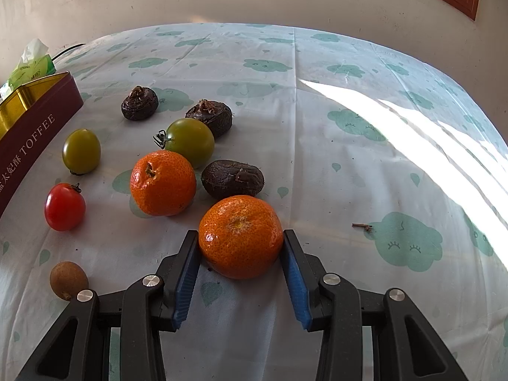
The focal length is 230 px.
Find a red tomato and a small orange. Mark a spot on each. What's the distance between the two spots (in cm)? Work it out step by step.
Red tomato: at (64, 205), depth ≈ 11.7 cm
Small orange: at (240, 230), depth ≈ 9.8 cm
Gap in the image plane ≈ 11.4 cm
Depth gap = 11.7 − 9.8 = 1.9 cm
Total distance = √(gap in the image plane² + depth gap²) = √(11.4² + 1.9²) = 11.6 cm
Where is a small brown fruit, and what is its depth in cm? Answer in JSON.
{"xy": [140, 104], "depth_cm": 19.5}
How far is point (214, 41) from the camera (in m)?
0.36
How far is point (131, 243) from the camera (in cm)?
12.7
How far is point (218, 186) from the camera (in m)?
0.13
